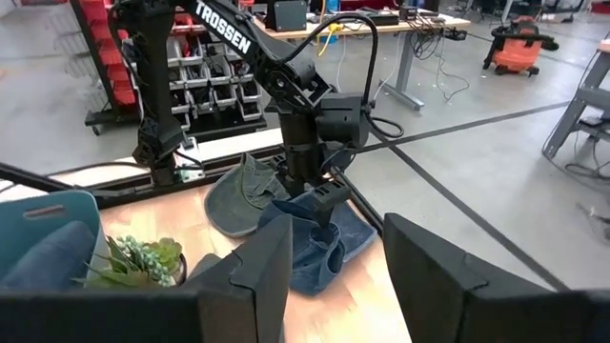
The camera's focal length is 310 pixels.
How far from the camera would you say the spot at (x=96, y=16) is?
Approximately 2.103 metres.
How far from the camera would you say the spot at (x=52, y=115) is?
Approximately 2.765 metres.
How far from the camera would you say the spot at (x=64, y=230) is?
Approximately 0.442 metres.
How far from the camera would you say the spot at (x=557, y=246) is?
Approximately 1.711 metres.
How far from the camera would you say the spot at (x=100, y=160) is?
Approximately 2.225 metres.
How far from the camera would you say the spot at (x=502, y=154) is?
Approximately 2.456 metres.
